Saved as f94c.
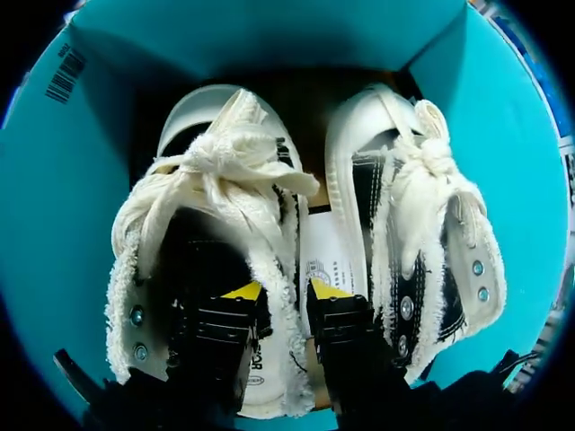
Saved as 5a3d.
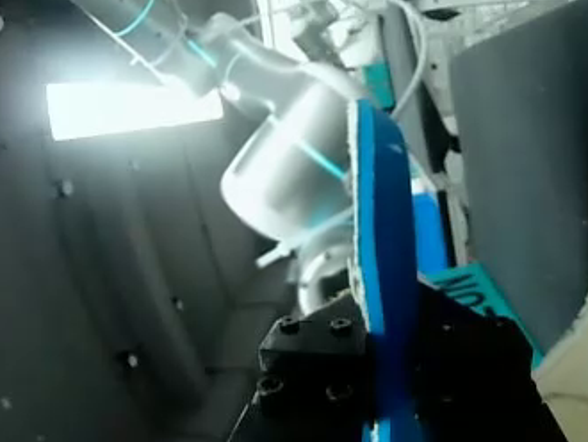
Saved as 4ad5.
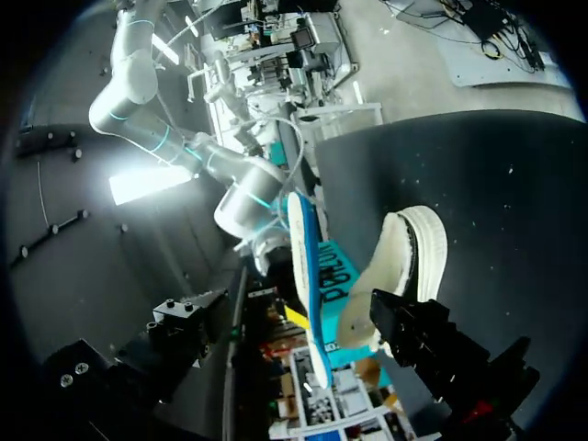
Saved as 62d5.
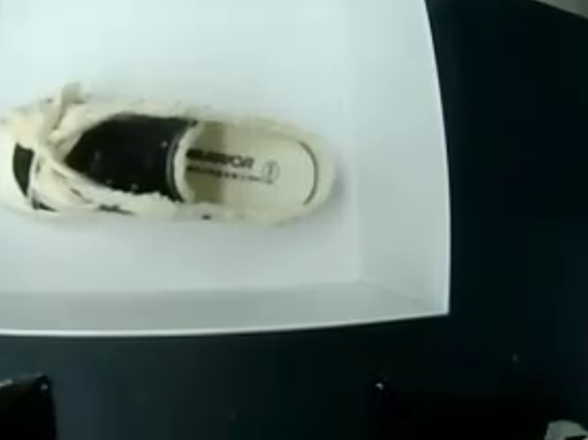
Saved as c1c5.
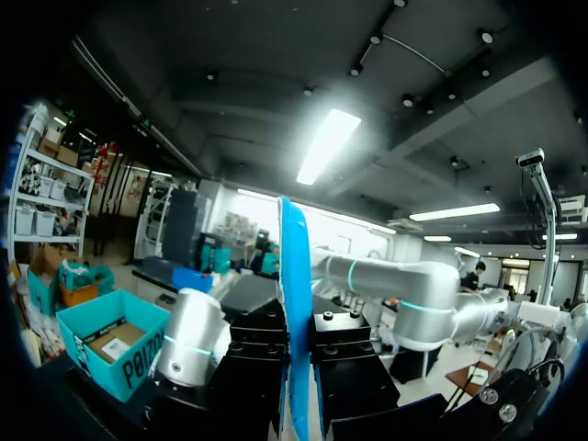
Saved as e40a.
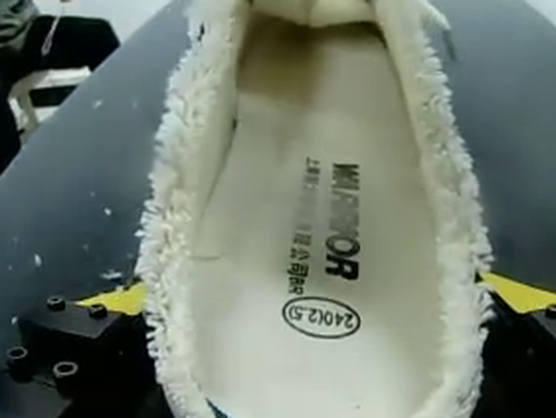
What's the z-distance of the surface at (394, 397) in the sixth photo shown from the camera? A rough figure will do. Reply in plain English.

About 82 mm.

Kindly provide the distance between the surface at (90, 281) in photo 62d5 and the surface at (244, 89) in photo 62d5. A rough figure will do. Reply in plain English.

Just about 197 mm.

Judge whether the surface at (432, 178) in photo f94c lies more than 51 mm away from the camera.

yes

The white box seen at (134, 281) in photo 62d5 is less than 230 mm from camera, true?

no

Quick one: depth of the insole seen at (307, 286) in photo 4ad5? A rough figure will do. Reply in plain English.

About 148 mm from the camera.

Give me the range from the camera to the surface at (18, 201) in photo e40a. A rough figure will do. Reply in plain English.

It's about 177 mm away.

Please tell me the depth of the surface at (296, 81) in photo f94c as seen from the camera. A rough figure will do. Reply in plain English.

Around 149 mm.

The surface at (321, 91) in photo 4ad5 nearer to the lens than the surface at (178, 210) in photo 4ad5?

yes

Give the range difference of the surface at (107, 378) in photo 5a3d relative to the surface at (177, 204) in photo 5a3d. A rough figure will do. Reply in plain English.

Close to -1124 mm.

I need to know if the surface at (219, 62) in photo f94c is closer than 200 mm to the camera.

yes

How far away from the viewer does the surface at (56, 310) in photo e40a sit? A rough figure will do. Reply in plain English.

83 mm from the camera.

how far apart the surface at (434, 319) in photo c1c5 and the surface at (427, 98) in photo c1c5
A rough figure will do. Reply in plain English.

That's roughly 2159 mm.

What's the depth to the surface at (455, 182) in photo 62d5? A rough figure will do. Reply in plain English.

It's roughly 383 mm from the lens.

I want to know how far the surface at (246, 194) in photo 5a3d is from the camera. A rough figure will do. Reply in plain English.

The camera is 363 mm from the surface at (246, 194) in photo 5a3d.

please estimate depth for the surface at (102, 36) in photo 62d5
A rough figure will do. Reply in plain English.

It's about 319 mm away.

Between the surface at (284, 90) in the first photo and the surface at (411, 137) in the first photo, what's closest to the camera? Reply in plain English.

The surface at (411, 137) in the first photo is nearer the lens.

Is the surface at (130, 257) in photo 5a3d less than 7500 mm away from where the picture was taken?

yes

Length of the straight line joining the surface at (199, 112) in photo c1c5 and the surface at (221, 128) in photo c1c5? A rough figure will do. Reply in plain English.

Straight line: 541 mm.

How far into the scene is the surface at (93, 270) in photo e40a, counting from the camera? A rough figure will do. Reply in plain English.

It's about 144 mm away.

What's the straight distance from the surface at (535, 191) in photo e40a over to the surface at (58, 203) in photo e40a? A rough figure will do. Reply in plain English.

About 208 mm apart.

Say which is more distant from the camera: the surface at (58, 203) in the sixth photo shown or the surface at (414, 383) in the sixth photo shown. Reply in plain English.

The surface at (58, 203) in the sixth photo shown is deeper.

